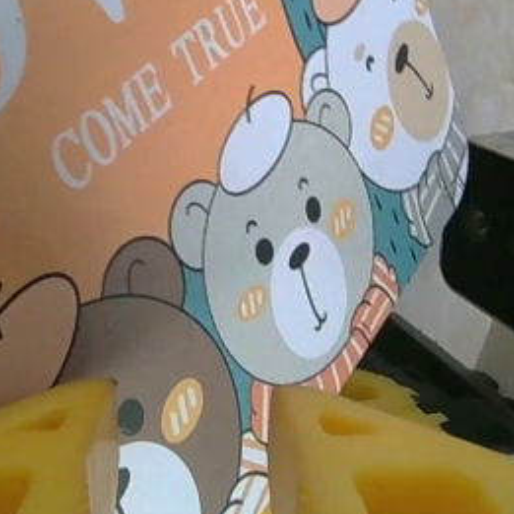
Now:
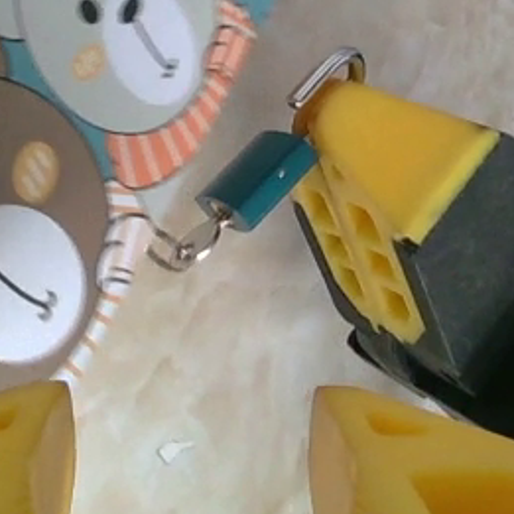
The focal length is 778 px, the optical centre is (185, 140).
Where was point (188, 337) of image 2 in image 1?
hidden
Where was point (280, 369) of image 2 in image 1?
hidden
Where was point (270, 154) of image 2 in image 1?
hidden
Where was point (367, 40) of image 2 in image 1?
hidden
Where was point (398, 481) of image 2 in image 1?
on the gripper
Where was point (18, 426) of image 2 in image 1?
on the gripper
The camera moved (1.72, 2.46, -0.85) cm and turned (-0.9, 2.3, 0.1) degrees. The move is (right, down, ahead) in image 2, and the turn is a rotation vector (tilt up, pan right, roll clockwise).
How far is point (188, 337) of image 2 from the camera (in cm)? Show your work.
Match in image 1: hidden, so can't triangulate
Estimated depth: about 25.0 cm
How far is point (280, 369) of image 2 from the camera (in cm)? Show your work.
Match in image 1: hidden, so can't triangulate
Estimated depth: about 28.8 cm
